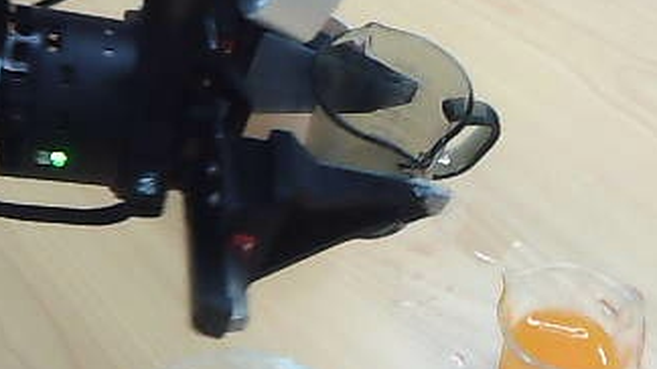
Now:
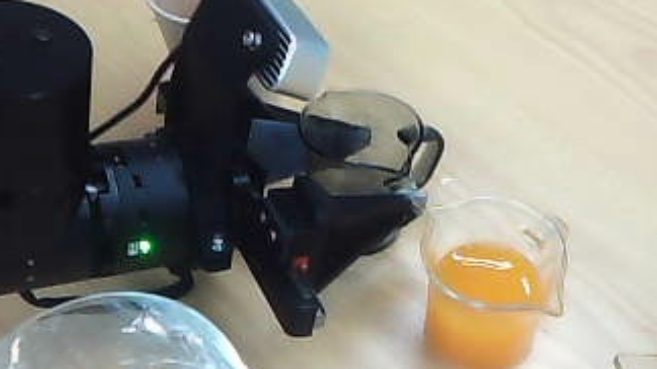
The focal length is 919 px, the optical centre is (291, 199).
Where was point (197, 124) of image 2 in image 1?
moved
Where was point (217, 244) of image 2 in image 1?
moved
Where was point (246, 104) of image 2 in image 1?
moved
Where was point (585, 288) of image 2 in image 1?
out of view
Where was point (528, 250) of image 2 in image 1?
[604, 320]
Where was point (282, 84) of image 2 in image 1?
moved
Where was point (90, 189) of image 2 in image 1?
moved
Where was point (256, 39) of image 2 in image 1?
moved
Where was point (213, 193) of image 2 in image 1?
moved
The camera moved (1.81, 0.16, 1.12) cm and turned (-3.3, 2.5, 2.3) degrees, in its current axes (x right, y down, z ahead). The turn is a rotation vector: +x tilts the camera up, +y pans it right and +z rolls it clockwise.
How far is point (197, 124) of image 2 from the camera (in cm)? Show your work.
In image 1: it moved, so can't triangulate
Depth ≈ 37.2 cm
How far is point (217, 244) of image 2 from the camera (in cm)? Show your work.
In image 1: it moved, so can't triangulate
Depth ≈ 37.9 cm
